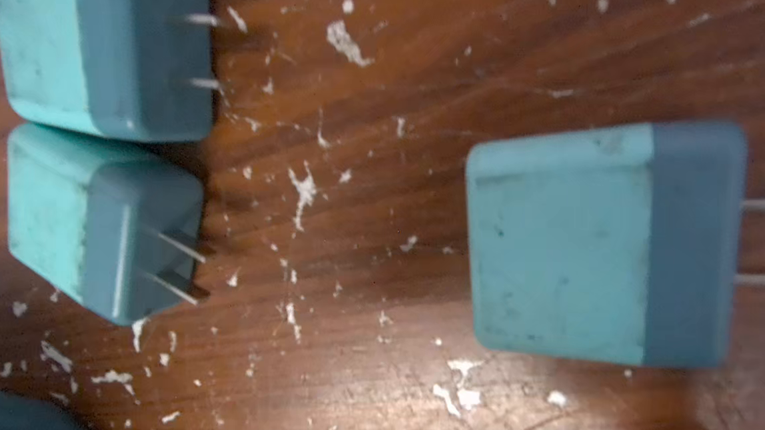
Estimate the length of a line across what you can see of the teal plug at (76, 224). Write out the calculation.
Actual size: about 5.5 cm
Edges: (8, 210), (193, 249)
Size in pixels = sqrt((193 - 8)^2 + (249 - 210)^2) = 189 px
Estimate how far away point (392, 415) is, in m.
0.138
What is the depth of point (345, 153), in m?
0.122
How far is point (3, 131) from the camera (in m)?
0.160
